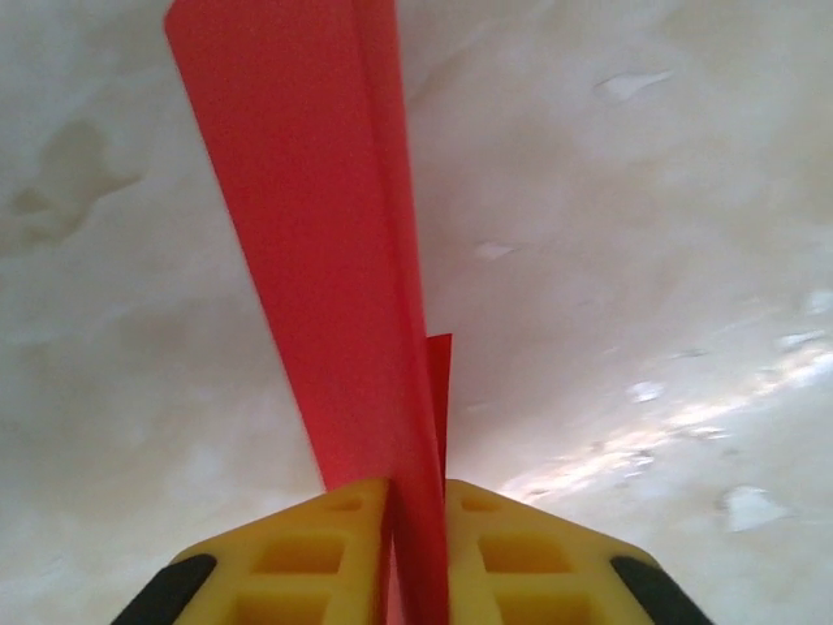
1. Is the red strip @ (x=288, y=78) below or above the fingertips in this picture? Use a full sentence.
The red strip @ (x=288, y=78) appears above the fingertips in the picture.
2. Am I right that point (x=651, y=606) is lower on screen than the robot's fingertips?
Yes.
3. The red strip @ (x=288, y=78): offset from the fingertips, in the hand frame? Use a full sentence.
In the tool frame, the red strip @ (x=288, y=78) is offset from the fingertips by 34 mm left, 69 mm up and 83 mm forward.
